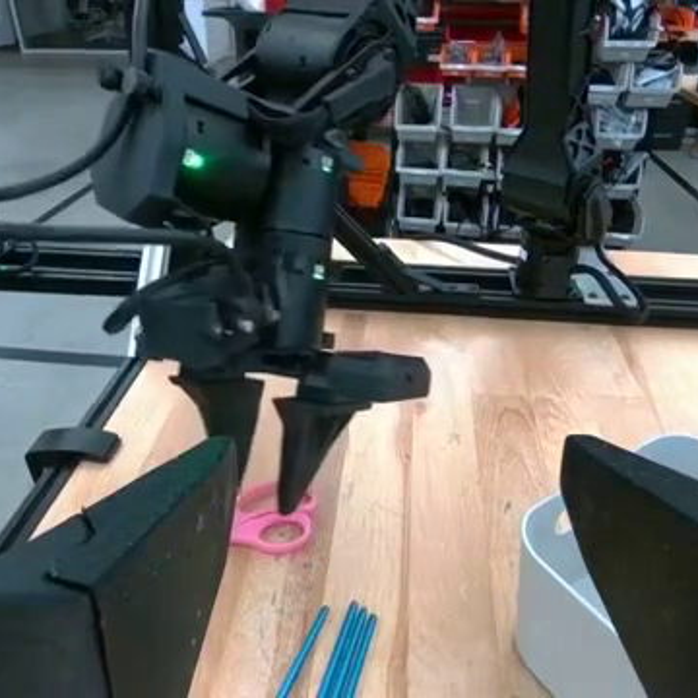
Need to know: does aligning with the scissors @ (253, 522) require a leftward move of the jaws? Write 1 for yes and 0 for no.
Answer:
1
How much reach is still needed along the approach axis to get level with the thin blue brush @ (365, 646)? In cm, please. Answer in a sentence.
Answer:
The fingertips would draw level with the thin blue brush @ (365, 646) after a forward move of 15cm.
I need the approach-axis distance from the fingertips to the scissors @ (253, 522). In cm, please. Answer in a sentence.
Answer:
Along where the gripper points, the separation between its tips and the scissors @ (253, 522) is 23cm.
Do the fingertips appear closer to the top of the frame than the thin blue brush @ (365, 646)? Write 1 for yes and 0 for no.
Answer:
1.
